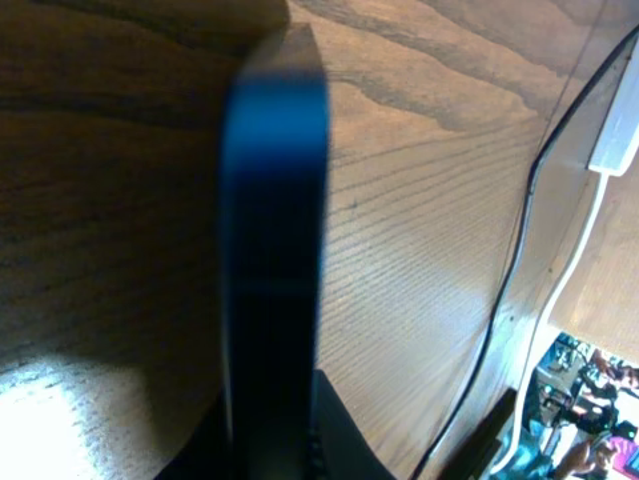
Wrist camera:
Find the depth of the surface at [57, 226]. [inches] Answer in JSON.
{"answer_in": 2.7}

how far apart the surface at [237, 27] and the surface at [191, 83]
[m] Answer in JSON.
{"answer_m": 0.015}

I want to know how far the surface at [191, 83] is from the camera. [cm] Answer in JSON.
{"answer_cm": 7.8}

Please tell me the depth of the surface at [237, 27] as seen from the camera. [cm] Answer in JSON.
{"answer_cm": 8.2}

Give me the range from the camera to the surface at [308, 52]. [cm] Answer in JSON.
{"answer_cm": 9.5}

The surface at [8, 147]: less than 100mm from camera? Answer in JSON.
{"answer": true}

